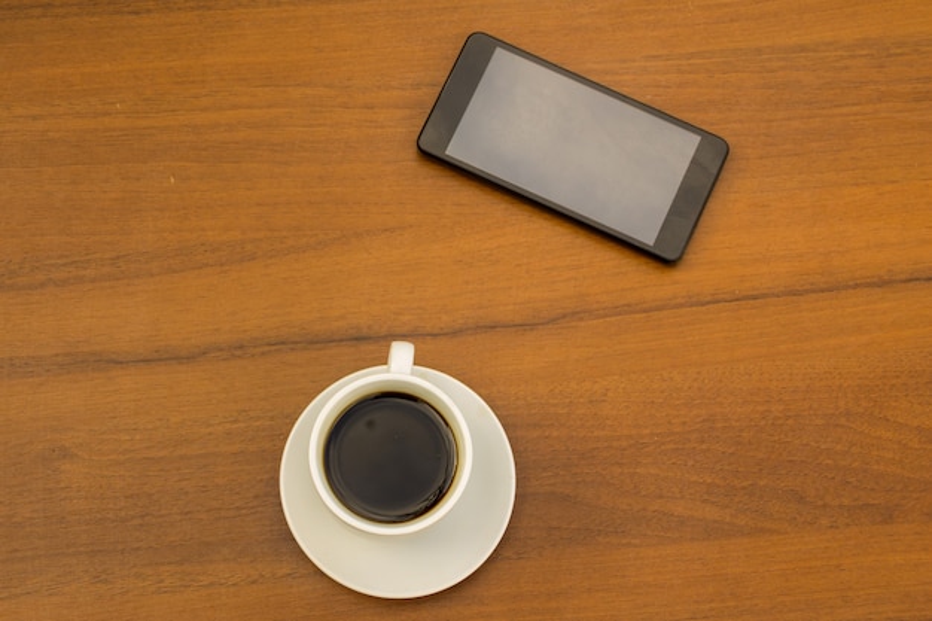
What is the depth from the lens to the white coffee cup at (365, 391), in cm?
47.8
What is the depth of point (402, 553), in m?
0.491
